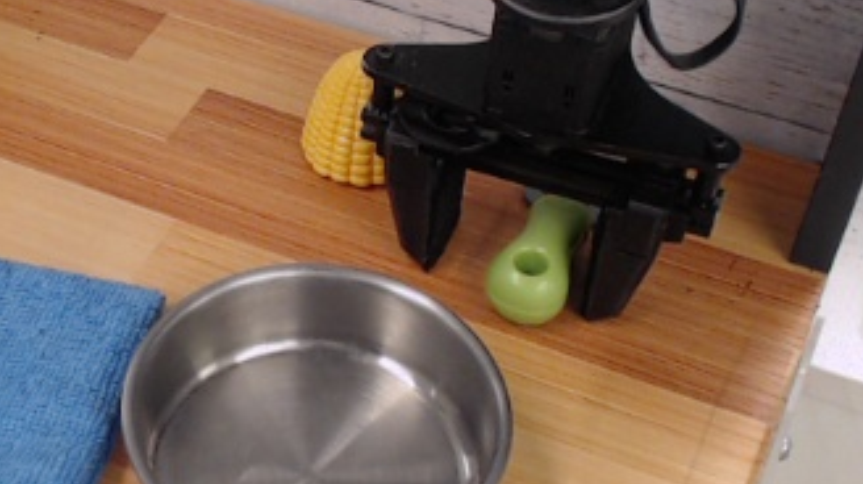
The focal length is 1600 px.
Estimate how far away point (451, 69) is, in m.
0.439
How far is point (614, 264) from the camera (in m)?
0.442
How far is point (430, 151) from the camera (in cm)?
44.4
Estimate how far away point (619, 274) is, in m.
0.445
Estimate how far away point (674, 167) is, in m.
0.426
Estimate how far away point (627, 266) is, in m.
0.441
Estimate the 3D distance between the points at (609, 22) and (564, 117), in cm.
3.7
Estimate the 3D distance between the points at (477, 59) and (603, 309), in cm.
8.2
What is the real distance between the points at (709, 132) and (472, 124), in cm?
6.5
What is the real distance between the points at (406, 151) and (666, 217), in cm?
7.3
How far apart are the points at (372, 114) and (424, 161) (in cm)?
2.2
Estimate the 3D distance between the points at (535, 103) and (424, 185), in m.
0.047
